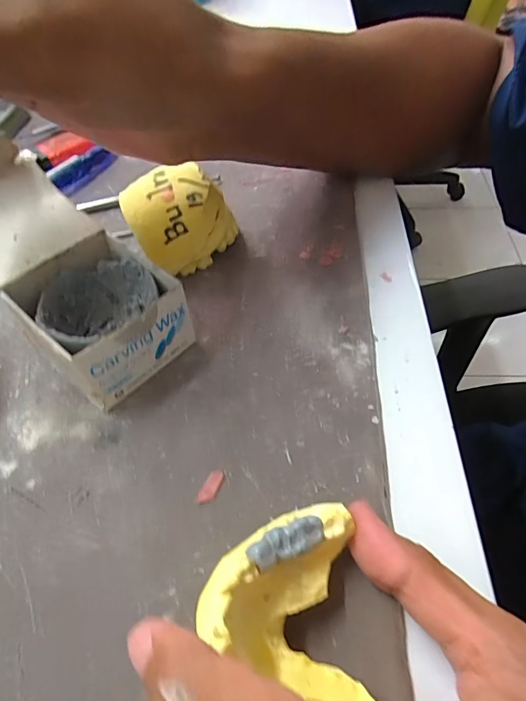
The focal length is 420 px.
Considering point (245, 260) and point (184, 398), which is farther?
point (245, 260)

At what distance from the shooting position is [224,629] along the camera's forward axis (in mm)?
92

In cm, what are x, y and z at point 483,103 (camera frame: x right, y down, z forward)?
(13.8, -15.1, 28.6)

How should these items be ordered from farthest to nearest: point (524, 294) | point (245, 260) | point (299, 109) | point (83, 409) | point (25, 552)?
point (524, 294)
point (245, 260)
point (299, 109)
point (83, 409)
point (25, 552)

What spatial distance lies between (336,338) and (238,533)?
0.10 metres

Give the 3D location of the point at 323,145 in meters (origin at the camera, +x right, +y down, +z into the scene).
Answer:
(0.032, -0.105, 0.239)

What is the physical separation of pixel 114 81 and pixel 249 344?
0.344 ft

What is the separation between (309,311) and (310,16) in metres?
0.75

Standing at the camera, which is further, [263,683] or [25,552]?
[25,552]

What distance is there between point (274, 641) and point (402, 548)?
47mm

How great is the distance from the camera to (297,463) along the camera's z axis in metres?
0.16

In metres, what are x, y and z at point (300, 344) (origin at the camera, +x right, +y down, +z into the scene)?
(0.018, -0.001, 0.200)

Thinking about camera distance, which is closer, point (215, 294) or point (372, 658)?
point (372, 658)

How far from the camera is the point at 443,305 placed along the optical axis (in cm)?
48.5

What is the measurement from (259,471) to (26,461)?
9.3 centimetres

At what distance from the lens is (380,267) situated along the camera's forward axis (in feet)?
0.78

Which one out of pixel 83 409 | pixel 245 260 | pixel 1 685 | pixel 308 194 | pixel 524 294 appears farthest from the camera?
pixel 524 294

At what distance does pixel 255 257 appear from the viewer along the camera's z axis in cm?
24.2

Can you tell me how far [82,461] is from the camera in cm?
16.2

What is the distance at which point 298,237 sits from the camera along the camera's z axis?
255 mm

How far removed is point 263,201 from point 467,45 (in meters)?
0.15

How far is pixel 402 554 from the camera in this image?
0.12 m

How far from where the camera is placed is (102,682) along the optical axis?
0.11 meters
